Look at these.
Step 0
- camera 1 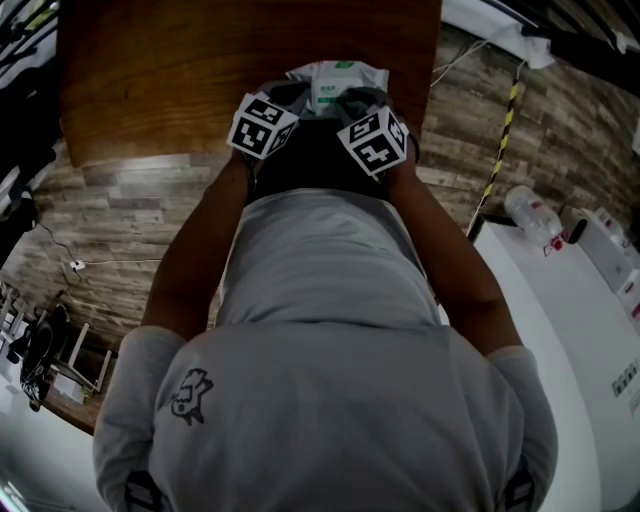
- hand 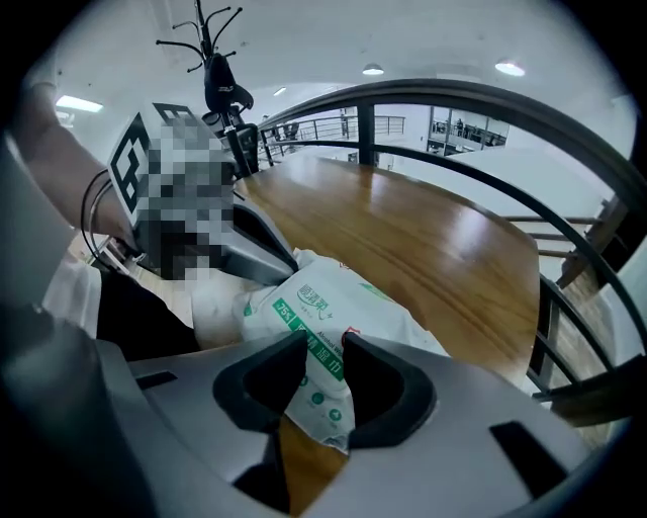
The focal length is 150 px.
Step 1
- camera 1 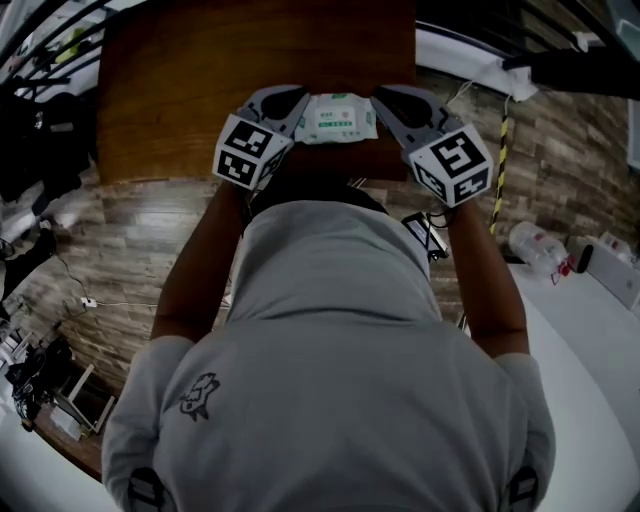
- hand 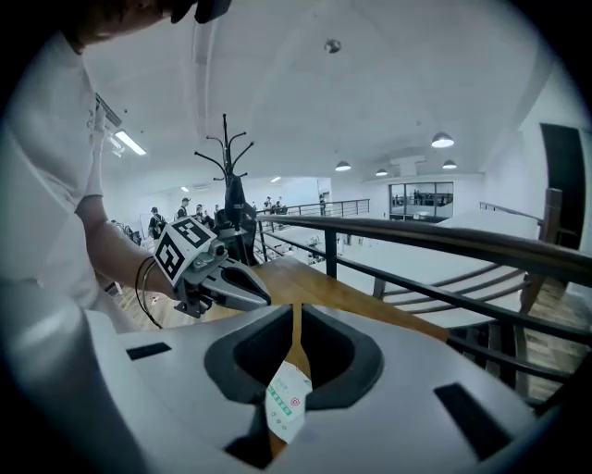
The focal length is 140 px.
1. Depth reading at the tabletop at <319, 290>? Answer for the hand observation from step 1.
I'd say 60.5 cm.
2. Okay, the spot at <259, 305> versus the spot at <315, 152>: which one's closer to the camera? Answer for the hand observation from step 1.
Closer: the spot at <259, 305>
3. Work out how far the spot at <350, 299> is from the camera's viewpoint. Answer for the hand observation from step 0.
Roughly 12.4 cm from the viewpoint.
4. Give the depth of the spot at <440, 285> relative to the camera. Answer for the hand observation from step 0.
The camera is 16.4 cm from the spot at <440, 285>.
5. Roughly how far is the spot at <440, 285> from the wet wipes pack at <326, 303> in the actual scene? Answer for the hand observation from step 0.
Approximately 15.1 cm.
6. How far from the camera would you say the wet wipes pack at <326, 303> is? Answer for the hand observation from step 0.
Roughly 12.1 cm.
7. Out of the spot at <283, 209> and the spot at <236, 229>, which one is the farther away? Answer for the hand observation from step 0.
The more distant is the spot at <283, 209>.
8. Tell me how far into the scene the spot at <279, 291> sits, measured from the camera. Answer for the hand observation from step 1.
Roughly 63.7 cm from the viewpoint.
